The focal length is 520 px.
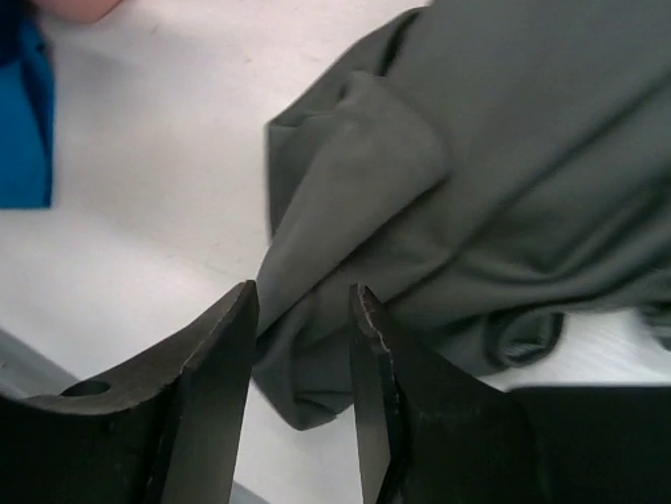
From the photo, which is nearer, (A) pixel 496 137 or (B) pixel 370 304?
(B) pixel 370 304

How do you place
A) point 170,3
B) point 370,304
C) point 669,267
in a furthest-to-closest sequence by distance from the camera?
point 170,3 → point 669,267 → point 370,304

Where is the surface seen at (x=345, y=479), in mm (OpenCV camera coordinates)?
(4, 104, 239)

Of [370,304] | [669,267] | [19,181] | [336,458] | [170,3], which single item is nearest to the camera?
[370,304]

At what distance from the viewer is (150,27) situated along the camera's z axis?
0.29 m

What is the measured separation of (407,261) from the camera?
193 millimetres

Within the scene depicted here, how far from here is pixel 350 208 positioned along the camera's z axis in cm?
18.5

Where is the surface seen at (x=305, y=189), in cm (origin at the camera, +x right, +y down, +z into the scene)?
(-1.1, -2.4, 19.7)

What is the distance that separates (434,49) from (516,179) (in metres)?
0.06

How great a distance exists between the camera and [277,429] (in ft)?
0.83

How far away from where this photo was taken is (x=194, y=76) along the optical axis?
281mm

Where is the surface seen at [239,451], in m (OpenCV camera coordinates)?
(-0.048, 0.099, 0.258)

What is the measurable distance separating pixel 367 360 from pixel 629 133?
132mm

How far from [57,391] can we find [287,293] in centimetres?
19.9

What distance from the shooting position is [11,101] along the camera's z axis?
0.30 meters

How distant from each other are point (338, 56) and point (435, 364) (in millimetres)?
199

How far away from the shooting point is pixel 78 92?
0.31 m

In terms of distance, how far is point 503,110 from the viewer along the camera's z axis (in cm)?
18.2

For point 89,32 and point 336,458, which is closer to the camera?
point 336,458

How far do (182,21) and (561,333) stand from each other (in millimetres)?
251

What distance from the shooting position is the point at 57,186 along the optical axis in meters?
0.31

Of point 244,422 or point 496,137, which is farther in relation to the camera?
point 244,422

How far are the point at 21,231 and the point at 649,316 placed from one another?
337mm
